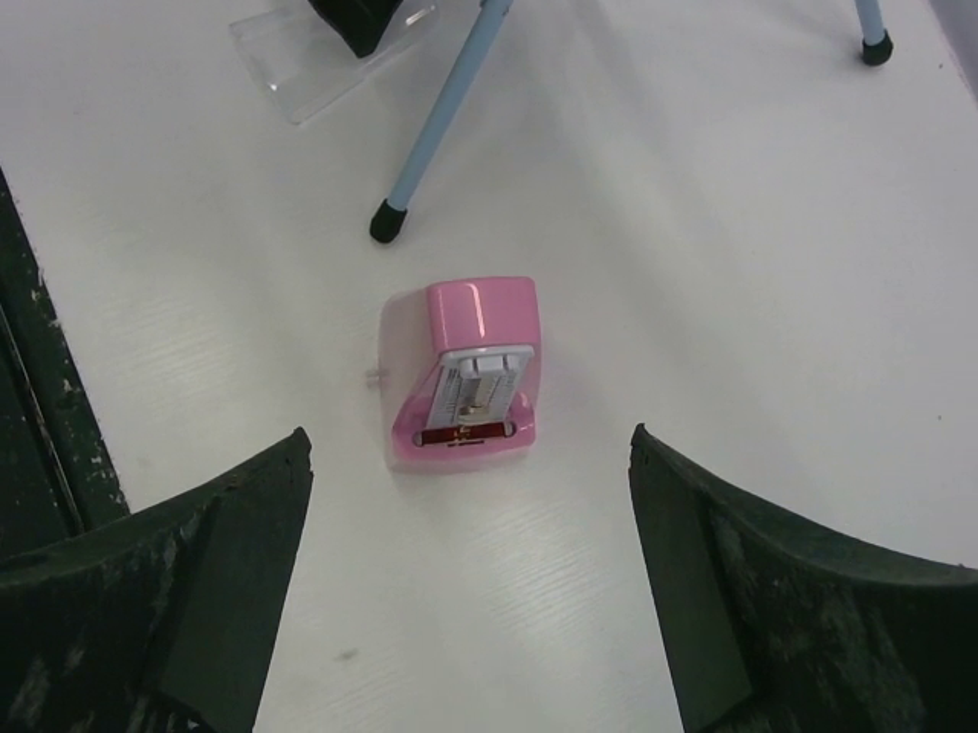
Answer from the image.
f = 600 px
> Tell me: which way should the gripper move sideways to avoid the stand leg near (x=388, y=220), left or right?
right
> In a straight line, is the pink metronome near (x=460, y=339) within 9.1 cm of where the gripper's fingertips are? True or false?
true
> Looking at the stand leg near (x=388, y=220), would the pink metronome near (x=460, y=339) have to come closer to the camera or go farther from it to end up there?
farther
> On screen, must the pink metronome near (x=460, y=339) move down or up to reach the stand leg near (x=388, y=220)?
up
